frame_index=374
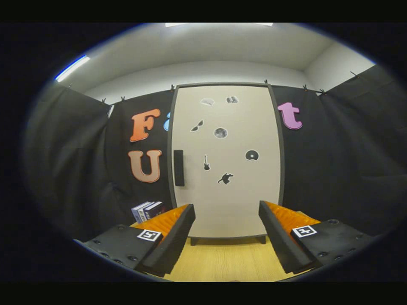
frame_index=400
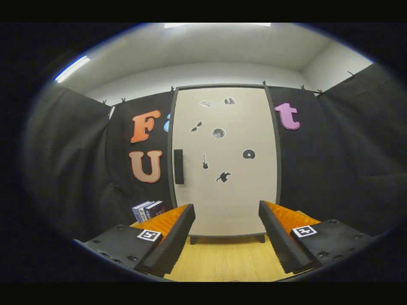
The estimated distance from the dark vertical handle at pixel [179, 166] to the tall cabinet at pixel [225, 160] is 176 millimetres.
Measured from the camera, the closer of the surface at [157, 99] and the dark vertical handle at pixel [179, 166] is the dark vertical handle at pixel [179, 166].
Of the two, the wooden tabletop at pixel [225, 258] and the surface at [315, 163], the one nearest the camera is the wooden tabletop at pixel [225, 258].
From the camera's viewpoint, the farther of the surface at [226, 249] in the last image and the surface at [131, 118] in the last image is the surface at [131, 118] in the last image.
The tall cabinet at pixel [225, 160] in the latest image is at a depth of 503 millimetres.
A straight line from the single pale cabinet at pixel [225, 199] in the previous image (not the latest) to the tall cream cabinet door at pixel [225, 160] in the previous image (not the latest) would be 159 millimetres long.
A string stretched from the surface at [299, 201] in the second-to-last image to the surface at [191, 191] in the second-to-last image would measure 998 millimetres.
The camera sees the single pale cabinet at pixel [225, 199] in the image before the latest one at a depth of 467 millimetres.
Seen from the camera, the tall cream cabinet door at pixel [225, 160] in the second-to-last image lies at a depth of 474 millimetres.
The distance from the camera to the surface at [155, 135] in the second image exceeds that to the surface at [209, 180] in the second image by 627 millimetres.
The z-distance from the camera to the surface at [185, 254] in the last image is 464 millimetres.
